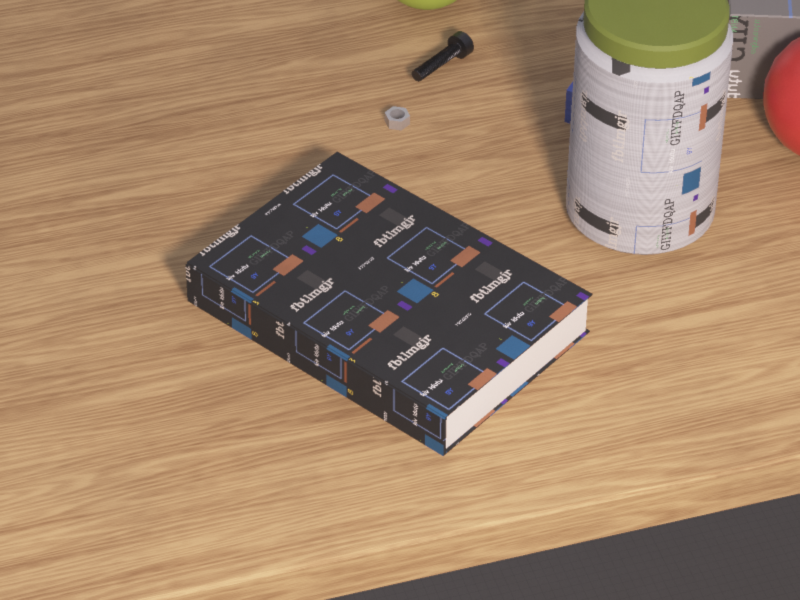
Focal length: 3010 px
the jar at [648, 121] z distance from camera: 1.58m
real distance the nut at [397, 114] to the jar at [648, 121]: 0.20m
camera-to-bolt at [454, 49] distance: 1.77m
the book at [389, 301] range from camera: 1.58m
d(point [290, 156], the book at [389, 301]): 0.16m
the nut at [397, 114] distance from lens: 1.74m
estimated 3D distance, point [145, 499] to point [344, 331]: 0.14m
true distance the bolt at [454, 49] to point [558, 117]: 0.08m
